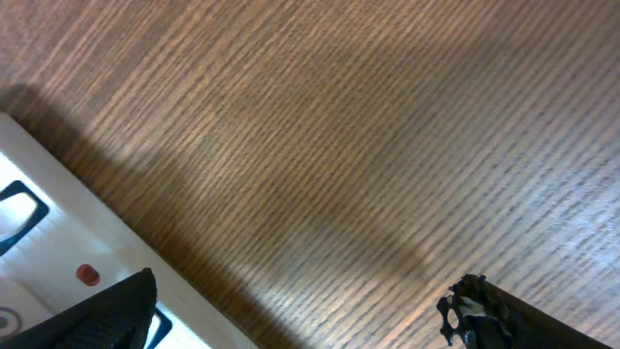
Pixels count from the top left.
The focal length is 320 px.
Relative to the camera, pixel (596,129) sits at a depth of 0.101 m.
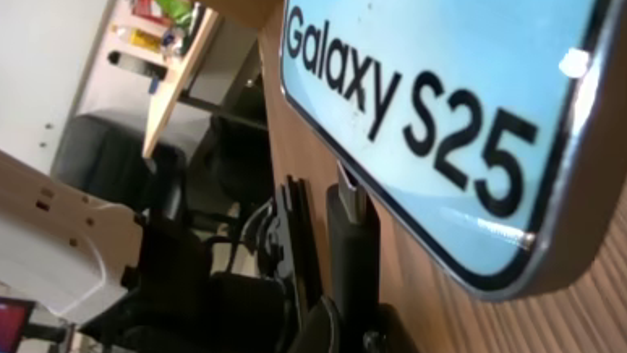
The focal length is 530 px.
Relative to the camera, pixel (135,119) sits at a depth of 2.748 m.
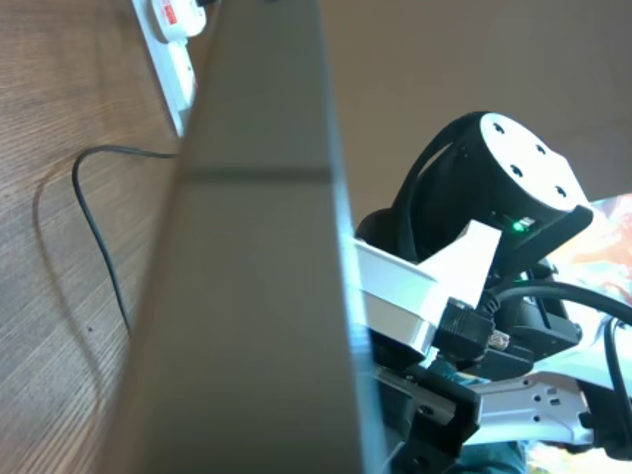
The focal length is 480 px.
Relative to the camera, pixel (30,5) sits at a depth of 0.315 m.
